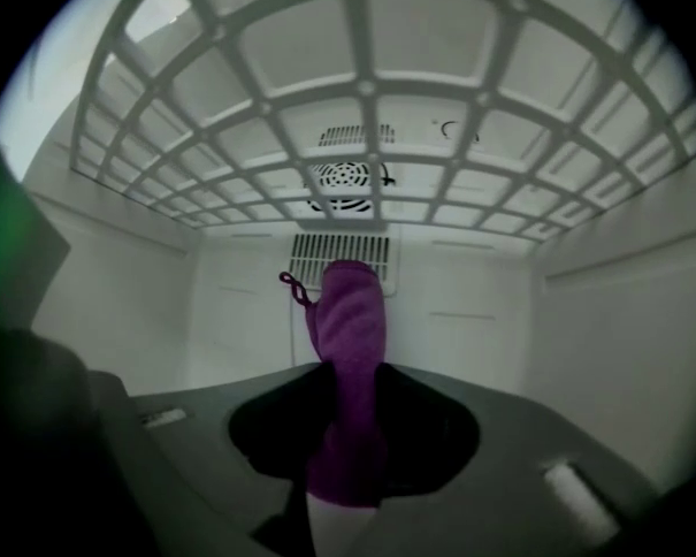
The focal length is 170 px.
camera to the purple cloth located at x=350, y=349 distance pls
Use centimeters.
10.1
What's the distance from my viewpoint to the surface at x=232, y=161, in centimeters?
6.9
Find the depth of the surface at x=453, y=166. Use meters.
0.058
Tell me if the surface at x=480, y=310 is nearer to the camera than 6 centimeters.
no
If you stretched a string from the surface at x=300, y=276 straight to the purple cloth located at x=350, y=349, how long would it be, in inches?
3.3
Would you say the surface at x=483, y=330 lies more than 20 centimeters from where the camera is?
no
